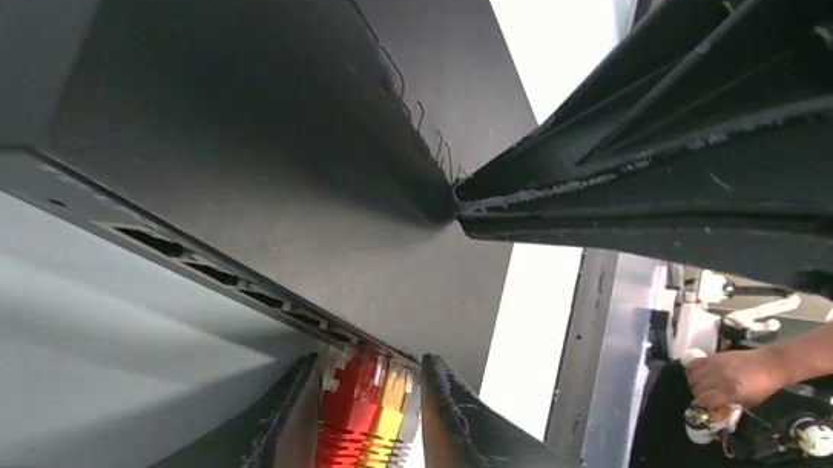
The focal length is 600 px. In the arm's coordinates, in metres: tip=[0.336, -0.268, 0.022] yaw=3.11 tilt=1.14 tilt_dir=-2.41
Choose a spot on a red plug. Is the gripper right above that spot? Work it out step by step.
Red plug: pixel (352, 396)
Where the gripper would land: (352, 369)
Gap right in the image ≈ 0.000 m
Gap up in the image ≈ -0.007 m
Image right, in the arm's axes = (cos(yaw), sin(yaw)) = (cos(3.11), sin(3.11)) = (-1.000, 0.032)
Image up, in the arm's axes = (-sin(yaw), cos(yaw)) = (-0.032, -1.000)
Move = gap right × image right + gap up × image up = 0.000 × (-1.000, 0.032) + (-0.007) × (-0.032, -1.000) = (0.000, 0.007) m
New position = tip + move = (0.336, -0.268) + (0.000, 0.007) = (0.336, -0.261) m
Length of the move = √(0.000² + 0.007²) = 0.007 m
Lined up (within 0.02 m)? 0.007 < 0.02, so yes
